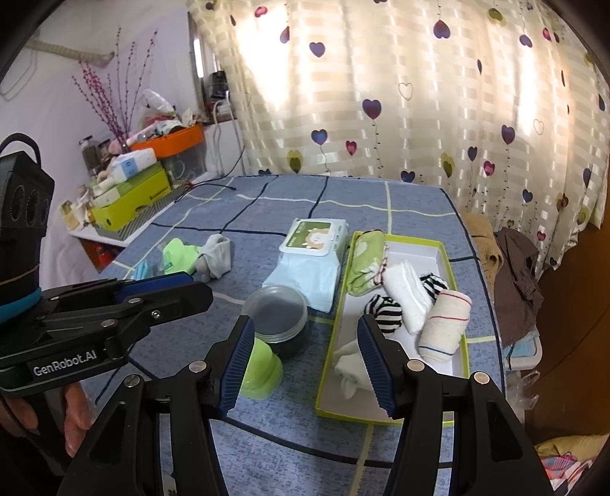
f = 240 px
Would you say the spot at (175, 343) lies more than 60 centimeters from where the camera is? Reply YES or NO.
NO
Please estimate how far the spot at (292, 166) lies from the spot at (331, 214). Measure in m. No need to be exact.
0.30 meters
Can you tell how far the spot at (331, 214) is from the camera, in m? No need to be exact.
0.48 meters
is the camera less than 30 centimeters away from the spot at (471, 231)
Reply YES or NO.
NO
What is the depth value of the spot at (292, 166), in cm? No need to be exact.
69 centimeters
